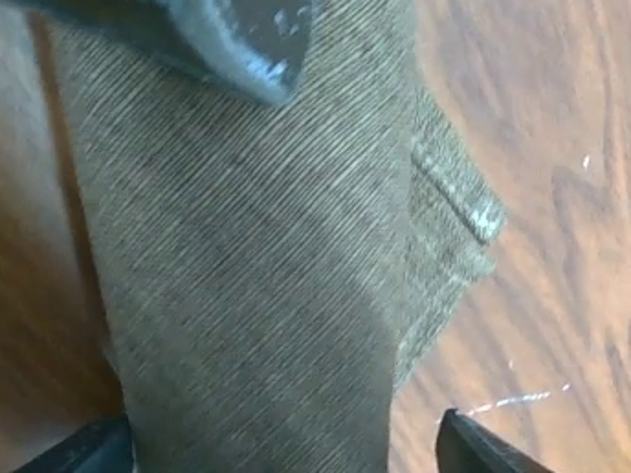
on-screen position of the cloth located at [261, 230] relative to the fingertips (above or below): above
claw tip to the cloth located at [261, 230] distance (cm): 4.6
